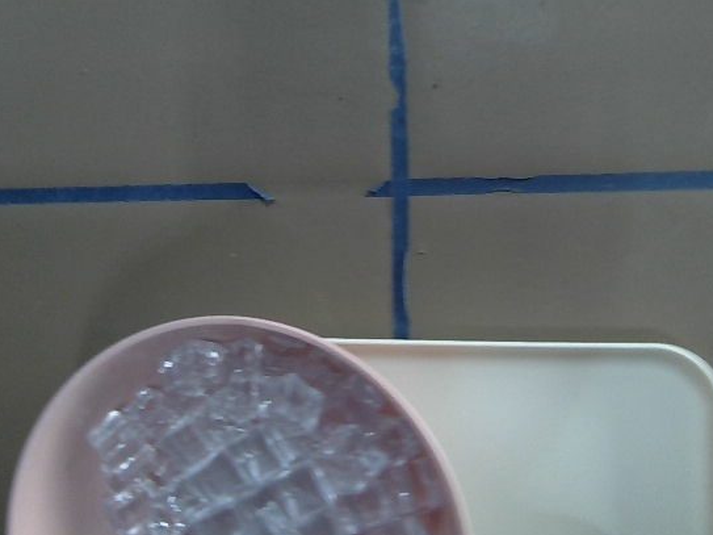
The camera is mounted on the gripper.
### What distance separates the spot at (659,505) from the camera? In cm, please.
approximately 31.9 cm

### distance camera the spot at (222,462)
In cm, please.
approximately 30.6 cm

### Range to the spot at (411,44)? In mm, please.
approximately 334 mm

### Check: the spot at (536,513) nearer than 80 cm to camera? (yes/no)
yes

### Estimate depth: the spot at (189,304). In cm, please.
approximately 35.0 cm

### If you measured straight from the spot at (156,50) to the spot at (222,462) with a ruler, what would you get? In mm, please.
approximately 234 mm

